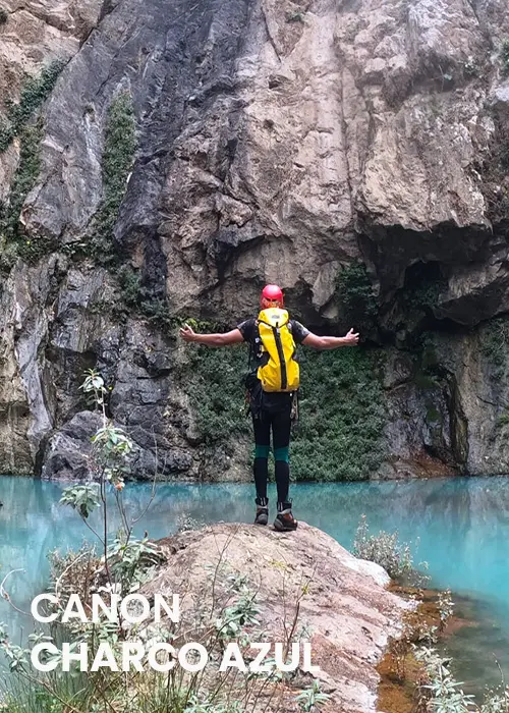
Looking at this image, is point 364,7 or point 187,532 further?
point 364,7

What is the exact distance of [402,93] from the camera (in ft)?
45.4

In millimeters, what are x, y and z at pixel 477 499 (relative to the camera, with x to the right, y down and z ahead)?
(3157, 2021, 9453)

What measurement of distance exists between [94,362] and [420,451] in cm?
723

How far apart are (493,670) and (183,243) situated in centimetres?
1241

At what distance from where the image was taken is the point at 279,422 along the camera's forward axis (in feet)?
14.9

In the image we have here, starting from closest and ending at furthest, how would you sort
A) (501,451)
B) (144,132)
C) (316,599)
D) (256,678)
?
(256,678), (316,599), (501,451), (144,132)

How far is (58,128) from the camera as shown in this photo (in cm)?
1592

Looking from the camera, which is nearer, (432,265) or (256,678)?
(256,678)

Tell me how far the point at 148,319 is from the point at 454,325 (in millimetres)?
6808

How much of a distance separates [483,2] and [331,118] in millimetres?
3766

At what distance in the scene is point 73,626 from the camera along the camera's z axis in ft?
6.69

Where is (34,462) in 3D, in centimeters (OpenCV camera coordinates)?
(-424, 204, 1286)

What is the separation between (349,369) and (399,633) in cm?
1100

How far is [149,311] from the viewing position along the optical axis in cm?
1455

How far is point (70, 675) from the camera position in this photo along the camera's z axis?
6.98 feet

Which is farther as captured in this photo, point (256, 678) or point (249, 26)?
point (249, 26)

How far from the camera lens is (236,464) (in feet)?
44.4

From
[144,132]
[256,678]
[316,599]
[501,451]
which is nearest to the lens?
[256,678]

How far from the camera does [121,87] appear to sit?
55.6 feet

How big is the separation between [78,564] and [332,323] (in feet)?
37.0

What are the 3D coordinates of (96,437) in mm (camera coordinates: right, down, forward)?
(-492, 251, 2078)

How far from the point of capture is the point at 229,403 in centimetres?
1418
